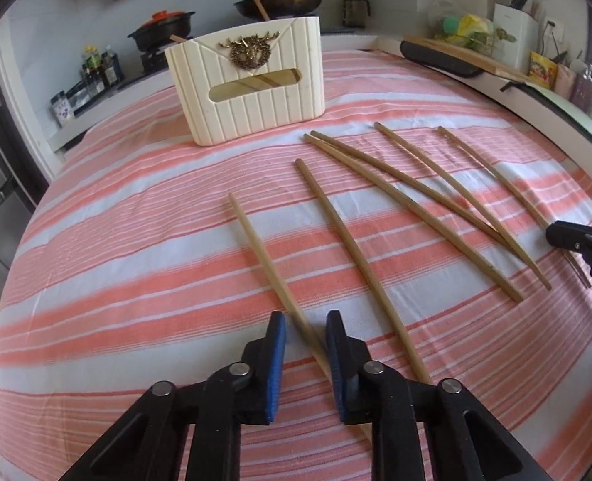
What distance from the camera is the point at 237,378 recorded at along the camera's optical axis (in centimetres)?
7.2

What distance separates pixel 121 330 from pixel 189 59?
0.235m

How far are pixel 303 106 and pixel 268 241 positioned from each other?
178 millimetres

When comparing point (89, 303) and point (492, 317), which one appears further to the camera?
point (89, 303)

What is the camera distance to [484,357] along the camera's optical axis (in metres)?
0.099

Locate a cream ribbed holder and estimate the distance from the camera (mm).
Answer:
[246,83], 222 mm

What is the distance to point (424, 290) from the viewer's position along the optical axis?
0.428 feet

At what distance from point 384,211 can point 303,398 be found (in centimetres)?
13.1

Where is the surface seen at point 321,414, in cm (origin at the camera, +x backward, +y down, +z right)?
(-9.7, 7.9, 1.1)

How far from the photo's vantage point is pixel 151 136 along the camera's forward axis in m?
0.310

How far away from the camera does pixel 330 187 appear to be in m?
0.192

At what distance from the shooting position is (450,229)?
15.1 centimetres

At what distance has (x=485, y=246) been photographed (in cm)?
14.4

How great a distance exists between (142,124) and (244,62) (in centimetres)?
27.8

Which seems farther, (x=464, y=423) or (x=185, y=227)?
(x=185, y=227)

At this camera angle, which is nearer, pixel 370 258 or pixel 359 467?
pixel 359 467

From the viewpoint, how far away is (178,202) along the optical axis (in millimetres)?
203

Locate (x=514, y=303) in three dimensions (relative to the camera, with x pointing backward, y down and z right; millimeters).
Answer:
(-114, 37, 137)
